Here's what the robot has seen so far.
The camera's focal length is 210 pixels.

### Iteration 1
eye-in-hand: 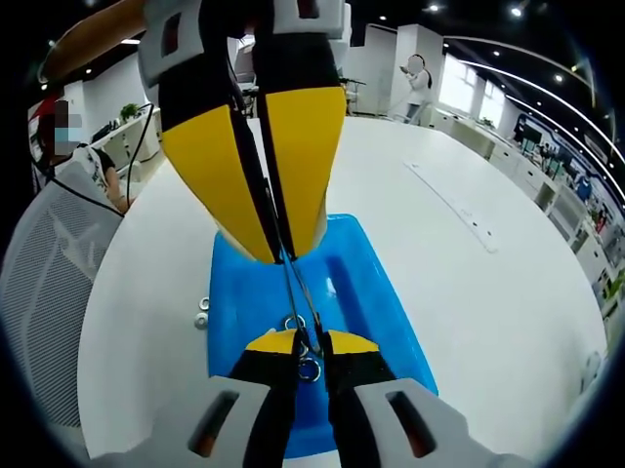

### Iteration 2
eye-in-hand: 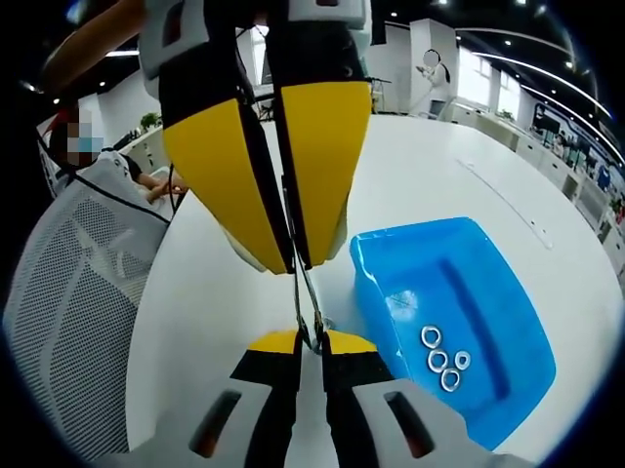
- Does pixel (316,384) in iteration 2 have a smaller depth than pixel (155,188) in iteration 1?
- Yes
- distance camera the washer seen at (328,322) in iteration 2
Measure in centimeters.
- Roughly 14.9 cm
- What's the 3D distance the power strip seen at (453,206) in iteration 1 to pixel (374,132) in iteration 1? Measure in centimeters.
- Roughly 39.9 cm
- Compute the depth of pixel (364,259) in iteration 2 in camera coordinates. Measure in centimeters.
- Roughly 14.6 cm
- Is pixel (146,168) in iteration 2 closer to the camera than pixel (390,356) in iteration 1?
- No
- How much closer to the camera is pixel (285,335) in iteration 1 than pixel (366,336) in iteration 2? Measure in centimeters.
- 4.3 cm
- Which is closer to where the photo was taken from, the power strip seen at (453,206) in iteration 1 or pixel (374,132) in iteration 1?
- The power strip seen at (453,206) in iteration 1
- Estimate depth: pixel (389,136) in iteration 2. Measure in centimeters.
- Roughly 47.0 cm
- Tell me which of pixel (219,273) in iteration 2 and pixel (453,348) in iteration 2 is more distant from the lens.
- Pixel (219,273) in iteration 2
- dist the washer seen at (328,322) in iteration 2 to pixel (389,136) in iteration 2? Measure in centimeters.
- Roughly 49.6 cm
